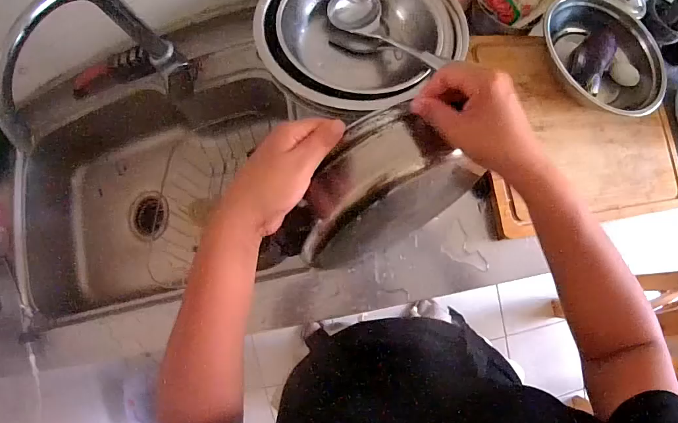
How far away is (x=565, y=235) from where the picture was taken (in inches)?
11.42

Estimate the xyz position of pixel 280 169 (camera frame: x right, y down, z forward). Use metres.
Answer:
(-0.045, -0.032, 0.306)

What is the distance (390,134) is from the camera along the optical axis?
0.342 m

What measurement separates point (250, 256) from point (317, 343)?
0.690 feet

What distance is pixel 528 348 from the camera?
1.308 metres

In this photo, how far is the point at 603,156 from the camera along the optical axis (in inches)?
21.64

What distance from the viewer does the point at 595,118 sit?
56.0 cm

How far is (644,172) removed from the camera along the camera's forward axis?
0.541m

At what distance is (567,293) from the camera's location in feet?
1.013

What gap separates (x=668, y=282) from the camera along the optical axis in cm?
107.5

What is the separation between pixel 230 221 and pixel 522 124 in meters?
0.237

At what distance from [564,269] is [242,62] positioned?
58.4cm

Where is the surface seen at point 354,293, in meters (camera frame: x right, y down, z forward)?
(0.022, 0.118, 0.579)

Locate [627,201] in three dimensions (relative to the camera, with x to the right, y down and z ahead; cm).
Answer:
(46.1, -3.4, 53.3)

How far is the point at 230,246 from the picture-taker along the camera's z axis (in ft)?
1.004
